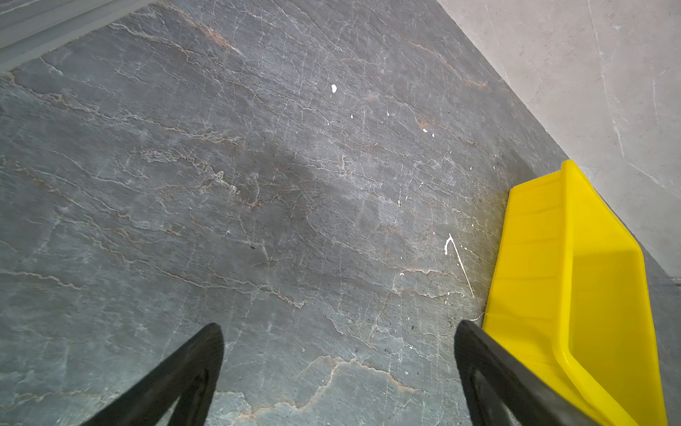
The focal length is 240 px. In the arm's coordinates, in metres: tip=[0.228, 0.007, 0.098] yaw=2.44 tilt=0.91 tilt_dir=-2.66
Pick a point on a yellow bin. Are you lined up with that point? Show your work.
Yellow bin: at (547, 326)
Going straight down, the gripper lands at: (281, 325)
Offset right in the picture ≈ 0.219 m
Offset up in the picture ≈ -0.006 m
Picture right, in the arm's axes = (cos(yaw), sin(yaw)) = (cos(2.44), sin(2.44)) = (-0.764, 0.645)
Picture up, in the arm's axes = (-sin(yaw), cos(yaw)) = (-0.645, -0.764)
Move = offset right × picture right + offset up × picture up = 0.219 × (-0.764, 0.645) + (-0.006) × (-0.645, -0.764) = (-0.163, 0.146) m
New position = tip + move = (0.228, 0.007) + (-0.163, 0.146) = (0.065, 0.153) m
Length of the move = √((-0.163)² + 0.146²) = 0.219 m
Lined up (within 0.02 m)? 0.219 ≥ 0.02, so no
